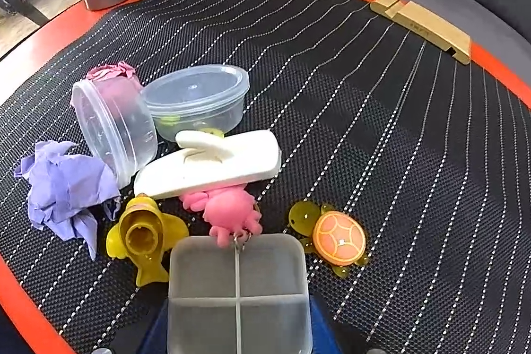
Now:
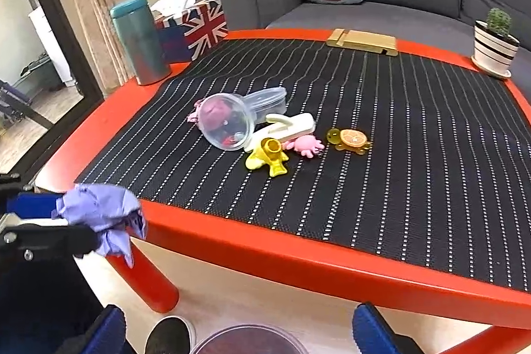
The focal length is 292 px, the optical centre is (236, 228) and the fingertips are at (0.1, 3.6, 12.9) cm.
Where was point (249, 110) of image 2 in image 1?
[150, 117]
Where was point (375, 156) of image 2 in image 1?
[365, 285]
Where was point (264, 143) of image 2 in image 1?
[125, 231]
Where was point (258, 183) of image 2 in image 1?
[120, 287]
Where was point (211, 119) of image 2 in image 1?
[86, 116]
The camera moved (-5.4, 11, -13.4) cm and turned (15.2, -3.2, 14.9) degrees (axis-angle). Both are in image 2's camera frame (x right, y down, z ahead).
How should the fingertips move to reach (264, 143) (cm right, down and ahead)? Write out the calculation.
In image 1: (125, 231)
Lens distortion: small
Without the rotation = (125, 231) rotated by (-15.2, 3.2, -14.9) degrees = (153, 337)
Disparity in y = 337 − 143 = 194 px
Pixels from centre = 337 − 228 = 109 px
Depth = (focal length × move down − pixels from centre × move ahead) / disparity = (292 × 11 − 109 × (-13.4)) / 194 = (3212 − (-1460.6)) / 194 = 4672.6 / 194 = 24.1 cm
Right of the camera ≈ 2.4 cm
Down from the camera ≈ -7.2 cm
Offset = (right, down, depth) − fingertips = (2.4, -7.2, 24.1) − (0.1, 3.6, 12.9) = (2.3, -10.8, 11.2) cm
Would the fingertips close on that exact spot? no
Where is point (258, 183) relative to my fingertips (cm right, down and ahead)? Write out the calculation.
In image 1: (120, 287)
Lens distortion: small
Without the rotation = (120, 287) rotated by (-15.2, 3.2, -14.9) degrees = (158, 401)
Disparity in y = 401 − 183 = 218 px
Pixels from centre = 401 − 228 = 173 px
Depth = (focal length × move down − pixels from centre × move ahead) / disparity = (292 × 11 − 173 × (-13.4)) / 218 = (3212 − (-2318.2)) / 218 = 5530.2 / 218 = 25.4 cm
Right of the camera = (x − centre x) × depth / focal length = (258 − 236) × 25.4 / 292 = 1.9 cm
Down from the camera = (y − centre y) × depth / focal length = (183 − 228) × 25.4 / 292 = -3.9 cm
Offset = (right, down, depth) − fingertips = (1.9, -3.9, 25.4) − (0.1, 3.6, 12.9) = (1.8, -7.5, 12.5) cm
Would the fingertips close on that exact spot? no
